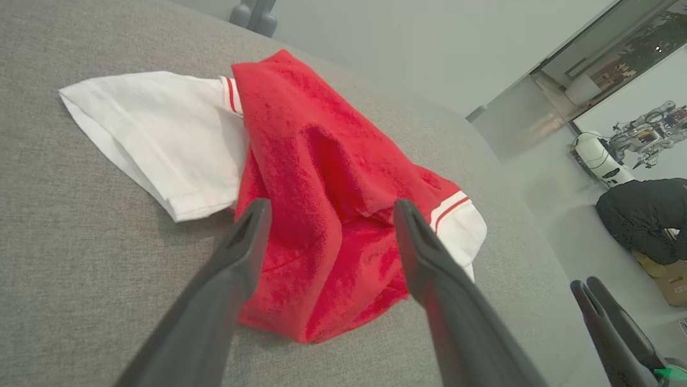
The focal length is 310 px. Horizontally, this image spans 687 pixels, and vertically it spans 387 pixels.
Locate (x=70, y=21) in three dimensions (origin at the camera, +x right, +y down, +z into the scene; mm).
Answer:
(-201, -128, 206)

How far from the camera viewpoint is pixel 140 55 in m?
0.227

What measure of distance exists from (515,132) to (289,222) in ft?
7.917

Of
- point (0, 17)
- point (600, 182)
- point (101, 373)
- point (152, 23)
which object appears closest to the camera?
point (101, 373)

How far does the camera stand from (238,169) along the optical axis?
0.213m

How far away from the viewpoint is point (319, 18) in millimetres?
661

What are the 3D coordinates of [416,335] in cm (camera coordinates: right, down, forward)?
(6.0, 11.7, 25.8)

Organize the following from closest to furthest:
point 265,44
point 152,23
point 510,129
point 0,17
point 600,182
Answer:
point 0,17 → point 152,23 → point 265,44 → point 510,129 → point 600,182

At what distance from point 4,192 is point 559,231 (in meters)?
2.059

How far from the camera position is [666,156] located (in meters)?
2.512

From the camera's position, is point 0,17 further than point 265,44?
No

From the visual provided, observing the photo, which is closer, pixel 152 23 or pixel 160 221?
pixel 160 221

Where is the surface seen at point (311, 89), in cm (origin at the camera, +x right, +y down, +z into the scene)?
(-2.5, -8.0, 23.5)

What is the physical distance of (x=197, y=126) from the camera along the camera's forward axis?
215mm

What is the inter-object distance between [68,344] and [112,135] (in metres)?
0.122

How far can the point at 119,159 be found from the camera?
18.2 centimetres

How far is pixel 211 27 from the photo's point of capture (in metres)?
0.292

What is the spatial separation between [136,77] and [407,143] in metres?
0.307

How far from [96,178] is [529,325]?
1.467 feet

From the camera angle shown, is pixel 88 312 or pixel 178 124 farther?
pixel 178 124

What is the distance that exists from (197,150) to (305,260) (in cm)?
10.6

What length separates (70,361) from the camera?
0.422 ft

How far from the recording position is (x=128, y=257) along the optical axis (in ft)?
0.528
